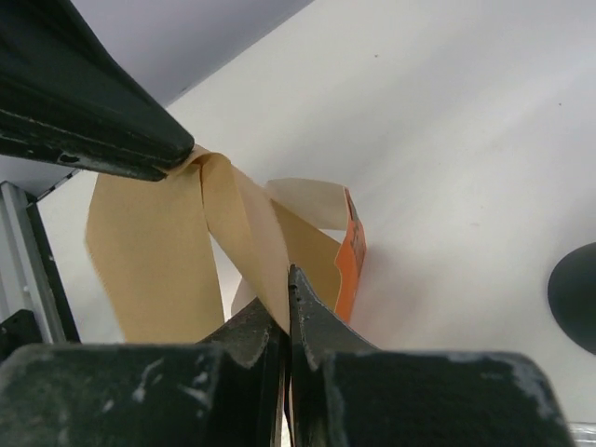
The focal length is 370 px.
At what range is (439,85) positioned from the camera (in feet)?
1.287

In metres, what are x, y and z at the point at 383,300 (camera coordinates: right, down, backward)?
(0.075, 0.065, -0.321)

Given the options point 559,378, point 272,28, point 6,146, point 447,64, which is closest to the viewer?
point 6,146

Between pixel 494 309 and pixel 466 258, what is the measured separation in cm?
4.7

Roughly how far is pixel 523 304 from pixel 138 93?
316 mm

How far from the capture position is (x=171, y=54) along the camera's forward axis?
51.3 cm

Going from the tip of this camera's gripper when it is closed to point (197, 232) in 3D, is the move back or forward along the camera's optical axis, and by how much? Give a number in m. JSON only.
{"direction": "back", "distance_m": 0.048}

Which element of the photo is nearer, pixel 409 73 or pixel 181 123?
pixel 409 73

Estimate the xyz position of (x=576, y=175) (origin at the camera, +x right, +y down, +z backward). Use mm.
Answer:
(247, -45, -320)

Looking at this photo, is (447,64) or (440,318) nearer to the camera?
(440,318)

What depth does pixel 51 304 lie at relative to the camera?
0.417 metres

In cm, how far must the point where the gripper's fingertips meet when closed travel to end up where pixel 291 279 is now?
2.2

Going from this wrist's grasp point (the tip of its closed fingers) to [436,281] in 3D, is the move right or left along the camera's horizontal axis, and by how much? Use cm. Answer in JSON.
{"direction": "right", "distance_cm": 12.4}

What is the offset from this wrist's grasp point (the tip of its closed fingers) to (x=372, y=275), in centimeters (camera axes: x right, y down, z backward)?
(7.2, 2.4, -18.3)

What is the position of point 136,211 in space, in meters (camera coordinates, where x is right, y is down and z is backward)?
(-0.052, -0.005, -0.117)

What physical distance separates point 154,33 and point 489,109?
42.6 centimetres

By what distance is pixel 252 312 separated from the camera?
0.097 m

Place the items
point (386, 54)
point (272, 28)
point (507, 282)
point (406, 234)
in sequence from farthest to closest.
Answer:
point (272, 28), point (386, 54), point (406, 234), point (507, 282)

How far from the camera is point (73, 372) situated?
32 millimetres

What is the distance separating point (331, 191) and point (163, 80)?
415 mm

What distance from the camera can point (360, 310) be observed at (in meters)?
0.323

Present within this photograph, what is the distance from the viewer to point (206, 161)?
3.85 inches

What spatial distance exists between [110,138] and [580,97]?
42.5 cm

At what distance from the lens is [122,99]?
8.0cm

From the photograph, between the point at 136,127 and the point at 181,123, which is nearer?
the point at 136,127

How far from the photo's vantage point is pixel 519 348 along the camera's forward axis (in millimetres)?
281

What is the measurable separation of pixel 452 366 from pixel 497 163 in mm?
363
